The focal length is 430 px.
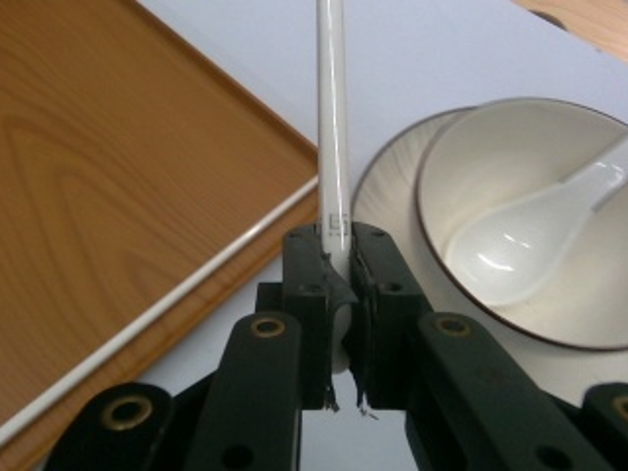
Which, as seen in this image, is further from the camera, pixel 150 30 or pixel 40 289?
pixel 150 30

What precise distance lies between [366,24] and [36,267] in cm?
28.3

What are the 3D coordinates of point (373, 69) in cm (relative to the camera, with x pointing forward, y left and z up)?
(30.8, -4.3, 11.9)

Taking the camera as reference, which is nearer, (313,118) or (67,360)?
(67,360)

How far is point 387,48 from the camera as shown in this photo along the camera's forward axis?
0.32 metres

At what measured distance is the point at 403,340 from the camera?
0.08 metres

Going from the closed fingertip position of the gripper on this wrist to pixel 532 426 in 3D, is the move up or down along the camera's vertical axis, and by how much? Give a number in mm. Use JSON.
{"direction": "down", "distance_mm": 16}

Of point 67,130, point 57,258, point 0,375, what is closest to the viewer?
point 0,375

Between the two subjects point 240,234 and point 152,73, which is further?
point 152,73

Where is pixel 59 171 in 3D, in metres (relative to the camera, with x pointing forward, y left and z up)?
(0.257, 0.158, 0.040)

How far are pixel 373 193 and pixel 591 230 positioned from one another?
0.346 ft

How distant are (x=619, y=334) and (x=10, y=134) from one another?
0.35 meters

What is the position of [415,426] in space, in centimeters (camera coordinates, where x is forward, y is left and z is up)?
(7.5, -1.8, -3.3)

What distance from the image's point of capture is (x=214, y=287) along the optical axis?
0.23m

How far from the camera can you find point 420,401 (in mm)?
73

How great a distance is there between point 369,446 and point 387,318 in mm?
149

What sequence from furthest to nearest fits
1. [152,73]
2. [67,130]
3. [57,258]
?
1. [152,73]
2. [67,130]
3. [57,258]

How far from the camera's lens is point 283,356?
6.4cm

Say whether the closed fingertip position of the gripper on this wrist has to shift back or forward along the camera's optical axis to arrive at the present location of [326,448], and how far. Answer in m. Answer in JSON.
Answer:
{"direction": "forward", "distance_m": 0.087}

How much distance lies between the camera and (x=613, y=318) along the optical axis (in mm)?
180

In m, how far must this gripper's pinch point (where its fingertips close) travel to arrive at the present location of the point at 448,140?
0.11

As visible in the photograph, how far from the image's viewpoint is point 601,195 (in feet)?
0.63

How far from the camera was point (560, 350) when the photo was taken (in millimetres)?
151

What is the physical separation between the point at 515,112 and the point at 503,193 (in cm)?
4.4

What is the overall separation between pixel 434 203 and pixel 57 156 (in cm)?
23.0

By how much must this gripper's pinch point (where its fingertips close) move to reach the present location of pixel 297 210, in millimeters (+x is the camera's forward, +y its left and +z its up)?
(138, 14, 21)

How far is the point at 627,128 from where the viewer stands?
19.3 centimetres
